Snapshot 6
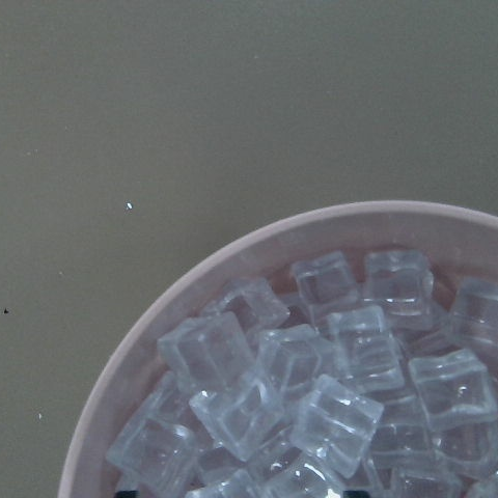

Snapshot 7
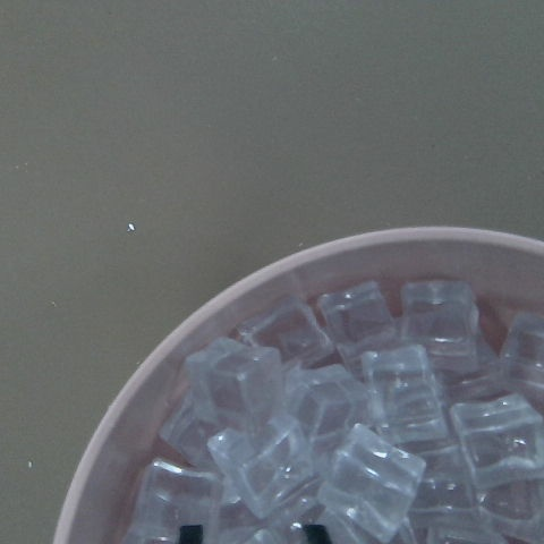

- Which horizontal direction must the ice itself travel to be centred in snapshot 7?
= left
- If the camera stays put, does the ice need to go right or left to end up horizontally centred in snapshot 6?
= left
